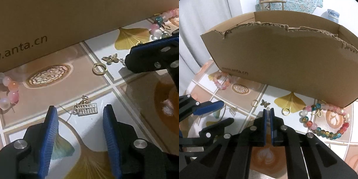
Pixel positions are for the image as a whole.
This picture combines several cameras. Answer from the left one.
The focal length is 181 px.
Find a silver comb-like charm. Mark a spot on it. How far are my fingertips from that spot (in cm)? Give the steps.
Where the fingertips would meet: pixel (80, 113), depth ~ 13.1 cm
Silver comb-like charm: pixel (86, 109), depth ~ 13.6 cm
Forward = object depth - fingertip depth = 13.6 - 13.1 = 0.5 cm
Right of the fingertips ~ 0.5 cm
Down from the fingertips ~ -0.2 cm
Straight-line distance = sqrt(forward**2 + right**2 + down**2) = sqrt(0.5**2 + 0.5**2 + (-0.2)**2) = 0.7 cm
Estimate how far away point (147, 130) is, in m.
0.12
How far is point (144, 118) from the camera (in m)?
0.13
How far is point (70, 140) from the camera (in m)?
0.12
